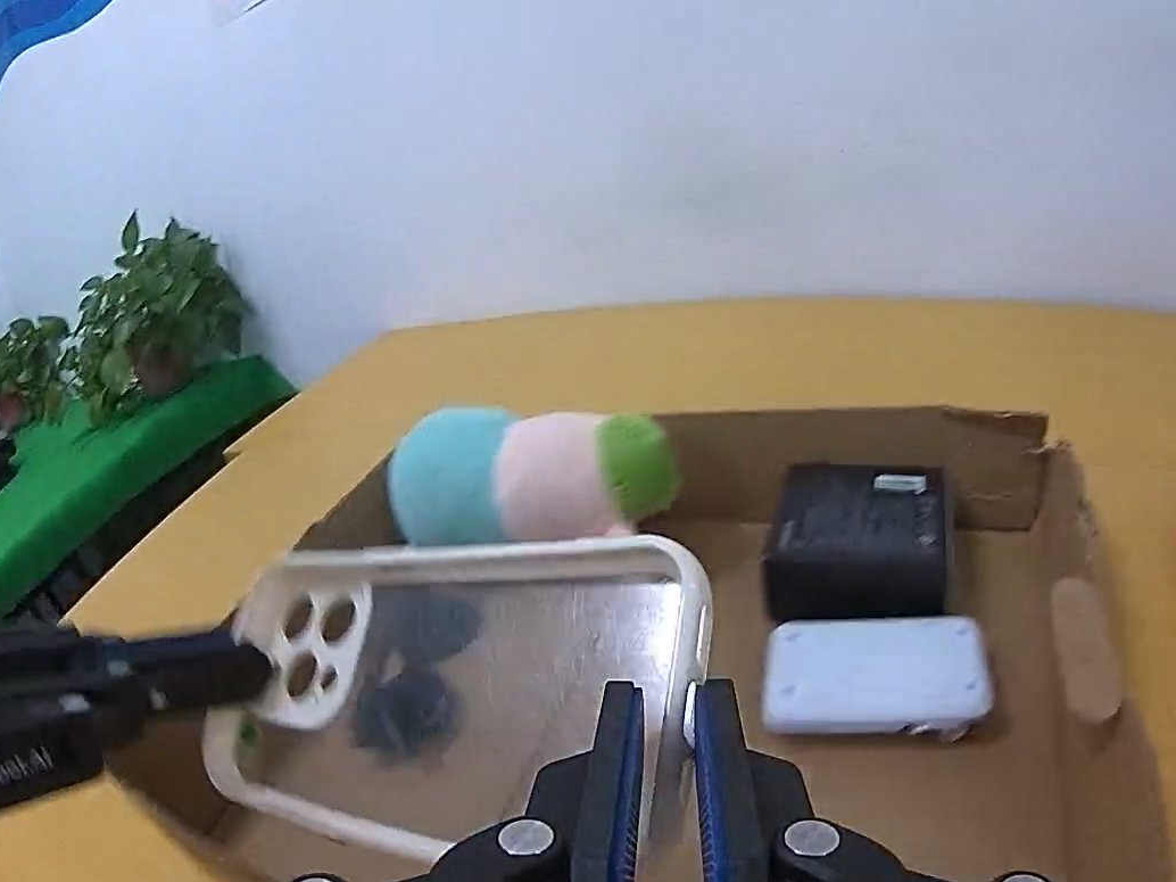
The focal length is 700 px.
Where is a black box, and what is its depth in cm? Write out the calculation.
Position in the image: (859, 541)
Edges: (767, 542), (951, 542)
Size in the image = 951 - 767 = 184 px
Actual size ~ 9.7 cm
Distance from the camera = focal length * actual size / size in the image = 700 * 9.7 / 184 = 36.9 cm
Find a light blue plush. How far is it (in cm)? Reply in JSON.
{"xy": [441, 489], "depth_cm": 40.5}
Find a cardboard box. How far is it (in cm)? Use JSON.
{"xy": [1054, 792], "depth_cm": 25.9}
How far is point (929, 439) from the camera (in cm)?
40.4
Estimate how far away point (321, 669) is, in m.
0.173
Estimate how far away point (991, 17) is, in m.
0.579
